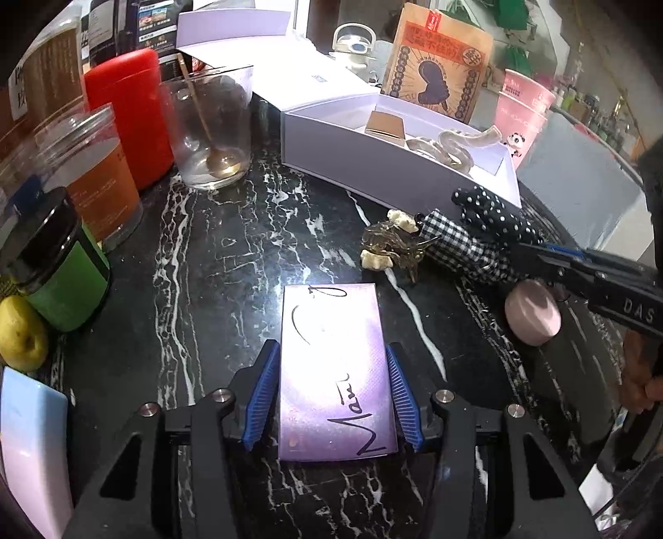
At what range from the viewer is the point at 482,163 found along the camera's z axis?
0.303 metres

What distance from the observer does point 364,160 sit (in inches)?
7.64

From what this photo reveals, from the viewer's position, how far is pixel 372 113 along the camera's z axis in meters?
0.272

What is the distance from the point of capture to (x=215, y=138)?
0.555ft

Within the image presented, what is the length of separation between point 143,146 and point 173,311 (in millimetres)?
177

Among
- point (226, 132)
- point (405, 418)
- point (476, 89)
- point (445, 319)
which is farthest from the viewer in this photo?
point (476, 89)

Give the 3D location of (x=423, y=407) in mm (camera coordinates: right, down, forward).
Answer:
(30, 42, 72)

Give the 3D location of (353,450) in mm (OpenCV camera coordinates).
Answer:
(9, 69, 87)

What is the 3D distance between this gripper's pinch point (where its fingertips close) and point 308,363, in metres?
0.024

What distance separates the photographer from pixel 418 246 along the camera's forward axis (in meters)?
0.155

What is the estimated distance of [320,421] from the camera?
0.093 m

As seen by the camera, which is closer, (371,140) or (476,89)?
(371,140)

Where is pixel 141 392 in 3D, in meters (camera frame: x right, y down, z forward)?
(-0.103, 0.061, 0.100)

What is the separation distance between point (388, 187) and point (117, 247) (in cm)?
23.6

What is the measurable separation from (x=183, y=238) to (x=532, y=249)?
0.802 ft

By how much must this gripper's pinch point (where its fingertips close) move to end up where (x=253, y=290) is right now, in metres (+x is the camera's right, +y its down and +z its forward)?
(-0.046, -0.029, 0.018)

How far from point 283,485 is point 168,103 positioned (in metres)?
0.253

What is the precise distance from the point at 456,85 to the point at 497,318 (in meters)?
0.371

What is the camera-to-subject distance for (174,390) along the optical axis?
106mm

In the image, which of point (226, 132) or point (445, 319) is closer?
point (445, 319)

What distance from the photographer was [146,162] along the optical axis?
18.6 centimetres

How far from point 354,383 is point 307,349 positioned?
2.6 centimetres

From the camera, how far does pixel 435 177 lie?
6.68 inches

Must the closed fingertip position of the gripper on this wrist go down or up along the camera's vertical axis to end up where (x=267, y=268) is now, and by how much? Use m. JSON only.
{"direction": "up", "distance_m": 0.043}

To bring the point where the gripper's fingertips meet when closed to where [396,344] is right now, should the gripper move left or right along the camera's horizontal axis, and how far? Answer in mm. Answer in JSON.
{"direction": "right", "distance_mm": 31}

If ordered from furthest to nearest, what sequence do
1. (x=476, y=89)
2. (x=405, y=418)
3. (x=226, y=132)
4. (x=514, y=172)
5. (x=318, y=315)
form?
(x=476, y=89), (x=514, y=172), (x=226, y=132), (x=318, y=315), (x=405, y=418)

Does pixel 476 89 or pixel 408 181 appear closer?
pixel 408 181
